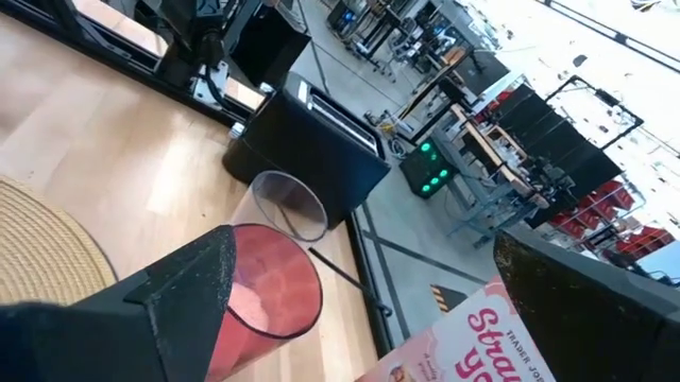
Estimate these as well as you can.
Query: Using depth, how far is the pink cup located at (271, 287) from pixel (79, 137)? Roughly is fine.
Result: 12in.
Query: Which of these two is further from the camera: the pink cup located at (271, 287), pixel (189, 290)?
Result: The pink cup located at (271, 287).
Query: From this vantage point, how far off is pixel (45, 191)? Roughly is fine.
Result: 13in.
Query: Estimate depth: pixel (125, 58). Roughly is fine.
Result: 21in.
